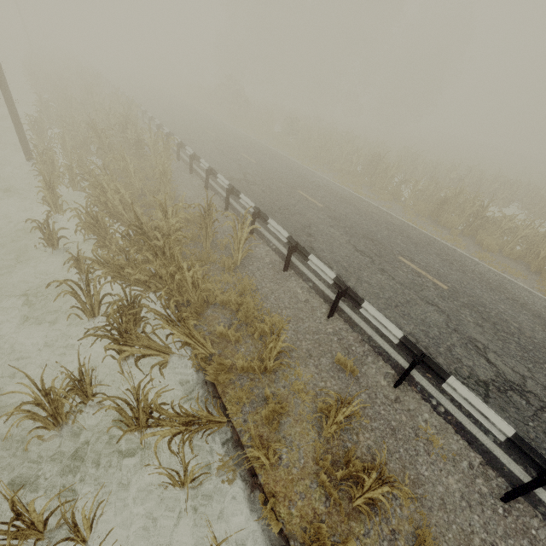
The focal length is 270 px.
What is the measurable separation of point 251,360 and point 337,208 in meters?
8.70

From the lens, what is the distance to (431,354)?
19.7ft

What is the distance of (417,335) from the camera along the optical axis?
641cm

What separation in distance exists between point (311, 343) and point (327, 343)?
359mm

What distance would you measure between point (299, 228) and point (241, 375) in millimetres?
6161

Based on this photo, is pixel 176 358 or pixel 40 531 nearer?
pixel 40 531

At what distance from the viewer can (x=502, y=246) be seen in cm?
1225

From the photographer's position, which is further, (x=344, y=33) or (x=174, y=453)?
(x=344, y=33)

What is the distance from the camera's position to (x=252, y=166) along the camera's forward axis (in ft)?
48.6

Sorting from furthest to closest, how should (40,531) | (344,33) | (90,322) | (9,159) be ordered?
(344,33)
(9,159)
(90,322)
(40,531)

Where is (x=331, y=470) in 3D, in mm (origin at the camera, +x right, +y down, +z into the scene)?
(844, 2853, 3943)

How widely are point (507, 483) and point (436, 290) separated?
4799 millimetres

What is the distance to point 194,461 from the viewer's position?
4430mm

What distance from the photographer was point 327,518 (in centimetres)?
361

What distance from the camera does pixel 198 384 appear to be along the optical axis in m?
5.13

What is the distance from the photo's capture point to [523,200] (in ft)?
69.4

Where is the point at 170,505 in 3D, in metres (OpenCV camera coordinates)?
(-1.51, 3.42, 4.02)

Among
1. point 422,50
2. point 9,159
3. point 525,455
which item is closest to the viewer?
point 525,455

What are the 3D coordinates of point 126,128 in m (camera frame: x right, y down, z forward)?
(-6.95, -6.87, 12.98)

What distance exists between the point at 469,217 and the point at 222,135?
1645 centimetres

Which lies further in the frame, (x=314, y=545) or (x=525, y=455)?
(x=525, y=455)
